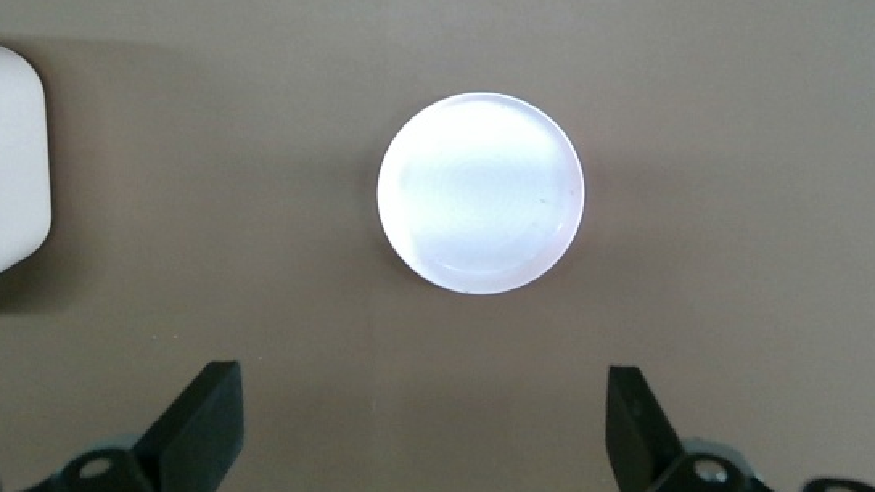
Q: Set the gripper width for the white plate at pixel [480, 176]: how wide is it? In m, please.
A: 0.185 m
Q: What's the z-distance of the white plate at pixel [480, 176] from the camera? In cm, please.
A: 57.0 cm
